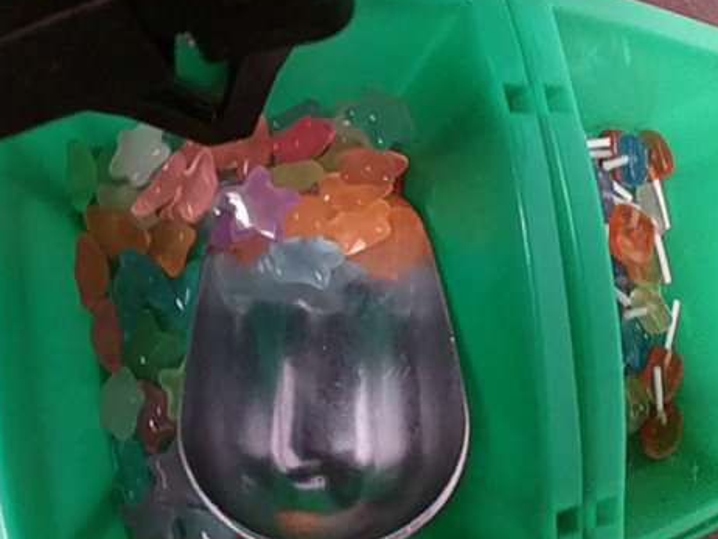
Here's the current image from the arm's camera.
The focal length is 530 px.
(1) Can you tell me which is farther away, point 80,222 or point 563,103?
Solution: Point 80,222
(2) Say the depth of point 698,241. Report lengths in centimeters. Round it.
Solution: Roughly 19 centimetres
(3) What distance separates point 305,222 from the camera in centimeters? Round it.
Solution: Roughly 14 centimetres
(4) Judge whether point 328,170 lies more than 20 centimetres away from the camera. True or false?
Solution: False
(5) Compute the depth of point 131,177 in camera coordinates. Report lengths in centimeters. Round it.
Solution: Roughly 14 centimetres
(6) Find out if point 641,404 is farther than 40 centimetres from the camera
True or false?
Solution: False
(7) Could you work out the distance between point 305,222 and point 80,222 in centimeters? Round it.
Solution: Roughly 7 centimetres
